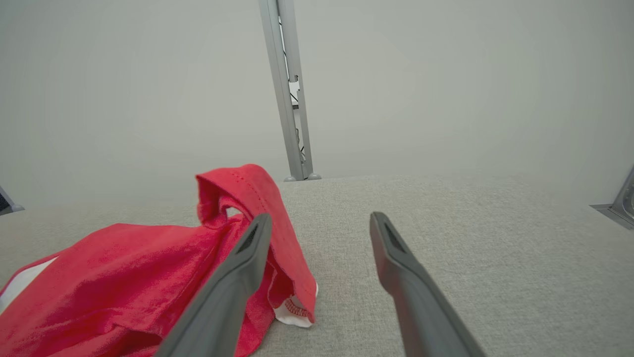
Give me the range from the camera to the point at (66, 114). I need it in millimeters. Roughly 631 millimetres from the viewpoint.
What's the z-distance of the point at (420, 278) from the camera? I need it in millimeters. 75 millimetres or so.
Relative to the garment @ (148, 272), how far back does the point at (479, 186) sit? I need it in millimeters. Estimated 174 millimetres.
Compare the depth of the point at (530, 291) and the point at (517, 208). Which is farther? The point at (517, 208), I'd say.
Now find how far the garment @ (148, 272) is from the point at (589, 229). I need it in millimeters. Best guess: 419 millimetres.
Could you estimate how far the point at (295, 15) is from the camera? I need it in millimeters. Approximately 535 millimetres.
